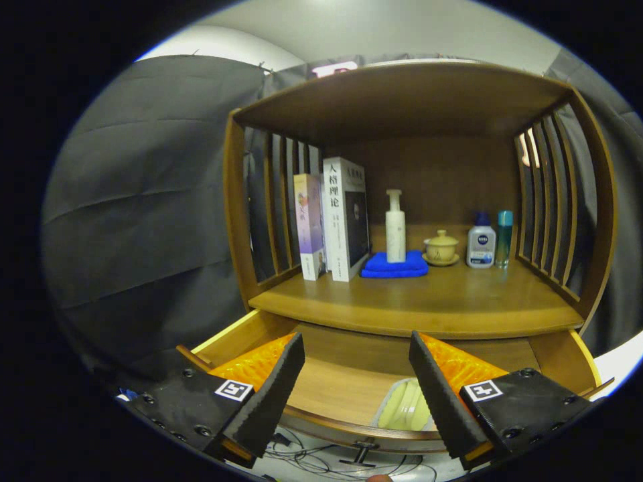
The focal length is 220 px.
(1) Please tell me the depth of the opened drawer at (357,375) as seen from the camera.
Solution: approximately 0.272 metres
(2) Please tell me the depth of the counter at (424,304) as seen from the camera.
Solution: approximately 0.279 metres
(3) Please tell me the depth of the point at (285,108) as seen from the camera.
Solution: approximately 0.317 metres
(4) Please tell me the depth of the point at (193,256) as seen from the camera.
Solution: approximately 0.791 metres
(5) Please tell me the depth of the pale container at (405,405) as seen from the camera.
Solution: approximately 0.185 metres
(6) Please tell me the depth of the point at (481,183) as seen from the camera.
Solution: approximately 0.421 metres
